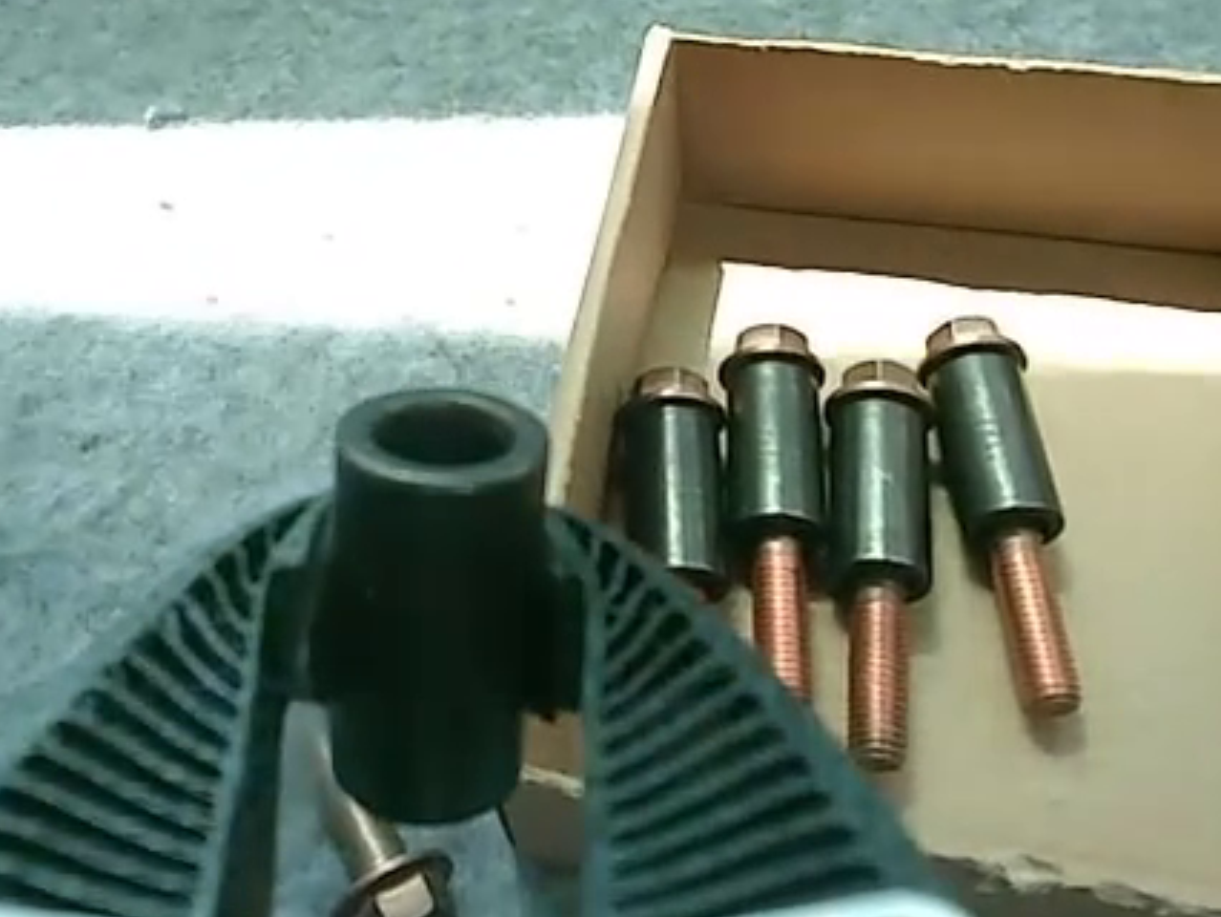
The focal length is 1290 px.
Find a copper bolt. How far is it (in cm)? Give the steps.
Pixel: (1033, 626)
Opposite edges: (1012, 535), (1055, 716)
Size in the image = sqrt((1055 - 1012)**2 + (716 - 535)**2) = 186 px
True size ~ 3.1 cm
Depth = focal length * true size / size in the image = 1290 * 3.1 / 186 = 21.5 cm
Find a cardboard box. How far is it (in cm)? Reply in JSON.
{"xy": [1173, 233], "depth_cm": 27.9}
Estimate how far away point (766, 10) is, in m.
0.35
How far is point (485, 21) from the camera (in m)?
0.36
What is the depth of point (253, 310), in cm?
29.6
